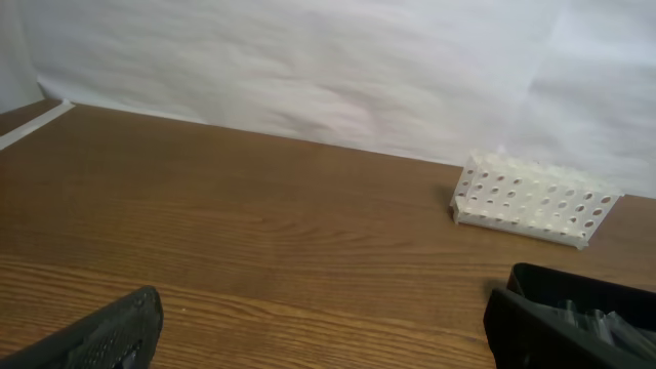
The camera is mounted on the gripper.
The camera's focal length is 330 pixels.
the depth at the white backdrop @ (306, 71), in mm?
562 mm
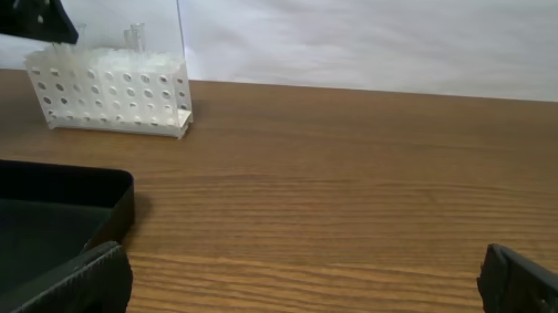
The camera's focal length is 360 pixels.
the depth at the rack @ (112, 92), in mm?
454 mm
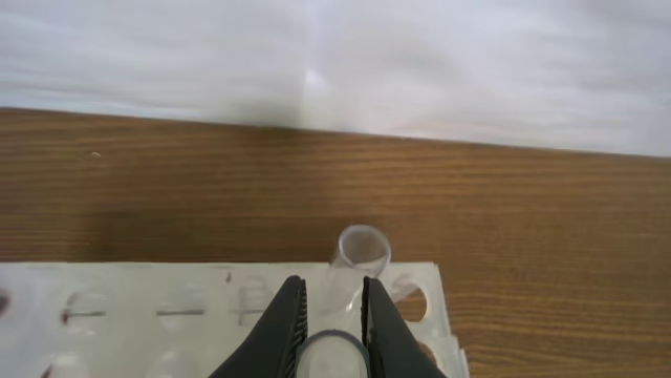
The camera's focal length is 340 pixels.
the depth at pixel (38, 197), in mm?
221 mm
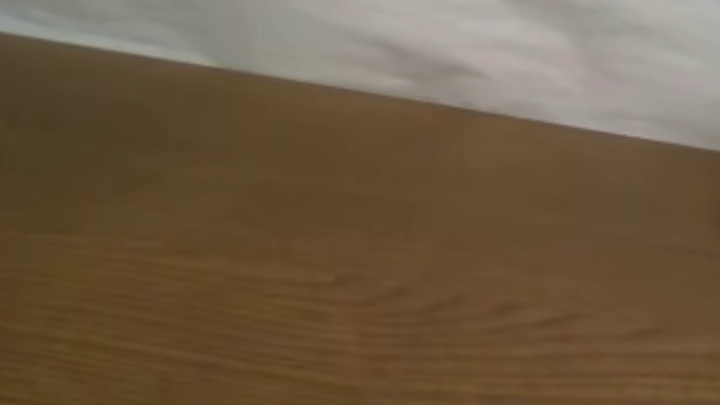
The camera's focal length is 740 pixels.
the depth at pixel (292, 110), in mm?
601 mm
